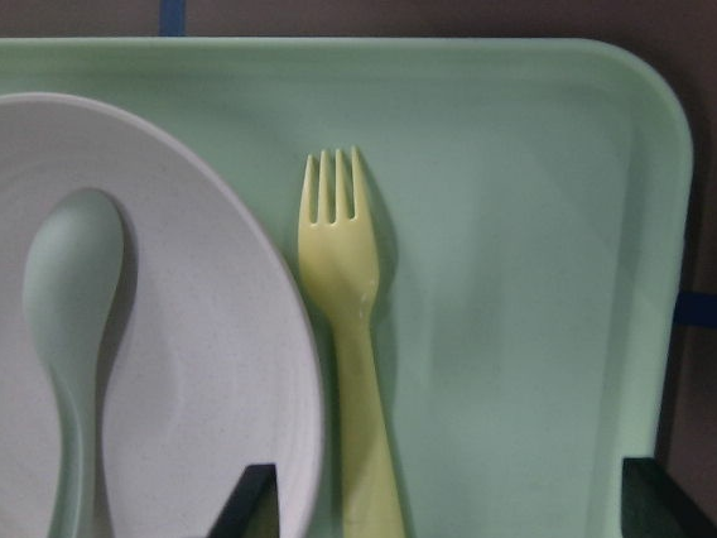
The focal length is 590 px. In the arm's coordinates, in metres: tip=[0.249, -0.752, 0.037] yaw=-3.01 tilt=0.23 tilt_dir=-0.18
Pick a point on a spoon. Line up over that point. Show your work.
Spoon: pixel (76, 250)
Spot straight below the gripper: (460, 441)
Gap right in the picture ≈ -0.120 m
Gap up in the picture ≈ 0.064 m
Picture right, in the arm's axes = (cos(yaw), sin(yaw)) = (cos(-3.01), sin(-3.01)) = (-0.991, -0.131)
Picture up, in the arm's axes = (-sin(yaw), cos(yaw)) = (0.131, -0.991)
Move = gap right · picture right + gap up · picture up = -0.120 · (-0.991, -0.131) + 0.064 · (0.131, -0.991) = (0.127, -0.048) m
Goal = tip + move = (0.249, -0.752) + (0.127, -0.048) = (0.376, -0.800) m
Distance to move = √(0.127² + (-0.048)²) = 0.136 m
Lined up to begin with (within 0.02 m)? 0.136 ≥ 0.02, so no
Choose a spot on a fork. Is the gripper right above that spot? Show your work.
Fork: pixel (340, 272)
Spot straight below the gripper: (460, 441)
Gap right in the picture ≈ -0.035 m
Gap up in the picture ≈ 0.056 m
Picture right, in the arm's axes = (cos(yaw), sin(yaw)) = (cos(-3.01), sin(-3.01)) = (-0.991, -0.131)
Picture up, in the arm's axes = (-sin(yaw), cos(yaw)) = (0.131, -0.991)
Move = gap right · picture right + gap up · picture up = -0.035 · (-0.991, -0.131) + 0.056 · (0.131, -0.991) = (0.042, -0.051) m
Goal = tip + move = (0.249, -0.752) + (0.042, -0.051) = (0.291, -0.803) m
Distance to move = √(0.042² + (-0.051)²) = 0.066 m
Lined up (within 0.02 m)? 0.066 ≥ 0.02, so no
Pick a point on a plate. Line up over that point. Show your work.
Plate: pixel (211, 385)
Spot straight below the gripper: (460, 441)
Gap right in the picture ≈ -0.083 m
Gap up in the picture ≈ 0.018 m
Picture right, in the arm's axes = (cos(yaw), sin(yaw)) = (cos(-3.01), sin(-3.01)) = (-0.991, -0.131)
Picture up, in the arm's axes = (-sin(yaw), cos(yaw)) = (0.131, -0.991)
Move = gap right · picture right + gap up · picture up = -0.083 · (-0.991, -0.131) + 0.018 · (0.131, -0.991) = (0.085, -0.007) m
Goal = tip + move = (0.249, -0.752) + (0.085, -0.007) = (0.334, -0.759) m
Distance to move = √(0.085² + (-0.007)²) = 0.085 m
Lined up to begin with (within 0.02 m)? 0.085 ≥ 0.02, so no
